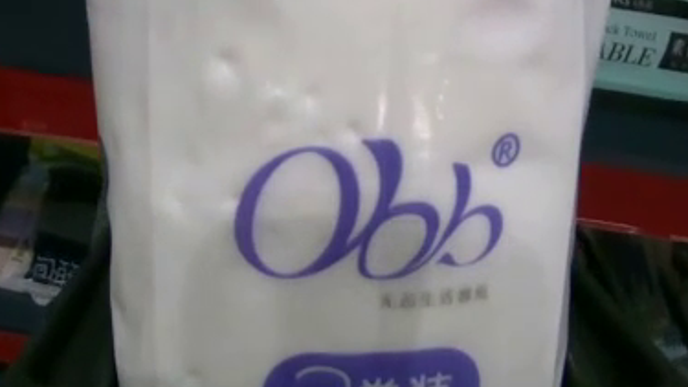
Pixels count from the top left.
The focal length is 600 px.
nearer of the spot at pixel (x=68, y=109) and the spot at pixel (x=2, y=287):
The spot at pixel (x=68, y=109).
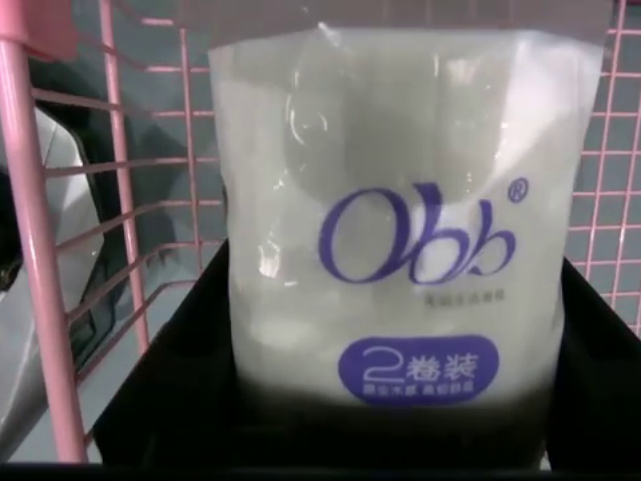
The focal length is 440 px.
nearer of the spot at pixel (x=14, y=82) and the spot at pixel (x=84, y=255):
The spot at pixel (x=14, y=82).
